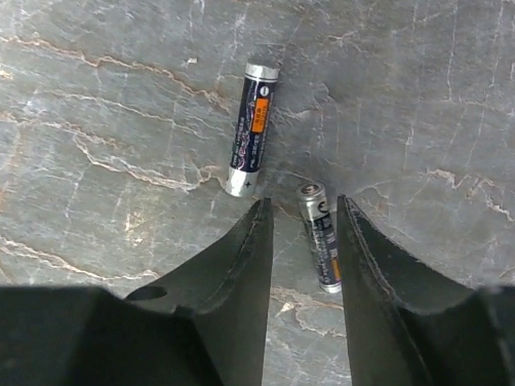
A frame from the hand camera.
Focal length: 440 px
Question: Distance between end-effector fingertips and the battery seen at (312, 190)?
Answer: 0.6 centimeters

